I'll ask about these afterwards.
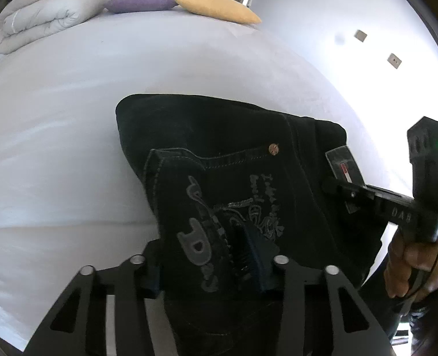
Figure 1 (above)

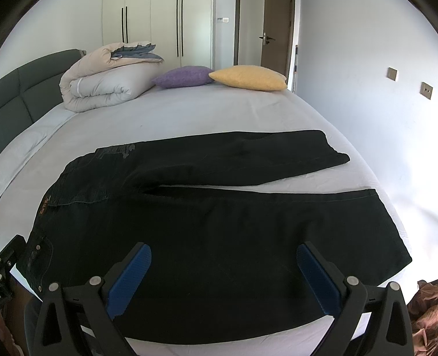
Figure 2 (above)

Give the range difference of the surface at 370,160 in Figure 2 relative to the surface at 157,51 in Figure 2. -842 mm
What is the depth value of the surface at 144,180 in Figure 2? 220 mm
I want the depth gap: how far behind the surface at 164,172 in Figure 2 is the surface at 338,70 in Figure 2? 1080 mm
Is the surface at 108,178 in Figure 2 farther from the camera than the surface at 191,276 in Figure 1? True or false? true
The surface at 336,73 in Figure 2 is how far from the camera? 1364 mm
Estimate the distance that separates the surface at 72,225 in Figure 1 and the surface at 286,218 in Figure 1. 191 mm
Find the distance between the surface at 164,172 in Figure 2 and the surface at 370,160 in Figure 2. 1547 mm
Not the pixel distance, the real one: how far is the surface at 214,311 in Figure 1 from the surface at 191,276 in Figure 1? 26 mm
